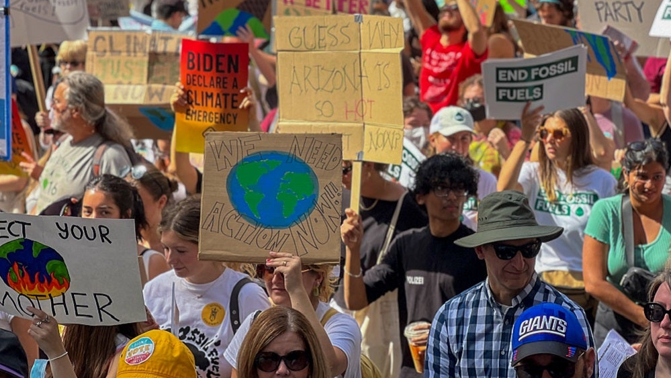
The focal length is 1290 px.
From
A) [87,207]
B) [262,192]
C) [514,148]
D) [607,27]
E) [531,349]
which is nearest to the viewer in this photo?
[531,349]

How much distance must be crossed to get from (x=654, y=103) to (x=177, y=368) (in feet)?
20.9

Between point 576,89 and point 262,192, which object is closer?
point 262,192

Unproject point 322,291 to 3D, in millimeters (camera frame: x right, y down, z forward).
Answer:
(-56, 431, 5398)

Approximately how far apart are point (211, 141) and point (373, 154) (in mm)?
1467

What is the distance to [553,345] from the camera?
4017mm

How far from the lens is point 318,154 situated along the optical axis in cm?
546

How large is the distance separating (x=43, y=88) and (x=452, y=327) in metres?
5.71

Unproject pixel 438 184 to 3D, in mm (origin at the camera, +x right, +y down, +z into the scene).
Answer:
(523, -24, 6571)

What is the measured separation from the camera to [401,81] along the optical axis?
22.3 feet

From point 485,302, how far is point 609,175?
2873 millimetres

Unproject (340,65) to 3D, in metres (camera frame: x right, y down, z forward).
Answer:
(0.02, -0.66, 6.84)

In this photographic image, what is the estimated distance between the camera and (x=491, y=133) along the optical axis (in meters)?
9.32

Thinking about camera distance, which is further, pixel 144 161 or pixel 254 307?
pixel 144 161

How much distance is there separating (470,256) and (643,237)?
1002mm

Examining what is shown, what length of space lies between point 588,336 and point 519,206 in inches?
34.2

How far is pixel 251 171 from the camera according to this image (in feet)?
17.9

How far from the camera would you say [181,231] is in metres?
5.83

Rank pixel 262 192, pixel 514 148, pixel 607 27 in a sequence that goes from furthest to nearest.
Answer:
pixel 607 27 → pixel 514 148 → pixel 262 192

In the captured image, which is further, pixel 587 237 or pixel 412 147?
pixel 412 147

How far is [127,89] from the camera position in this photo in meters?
10.3

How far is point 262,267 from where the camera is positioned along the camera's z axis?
575 centimetres

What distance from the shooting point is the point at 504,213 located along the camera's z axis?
524cm
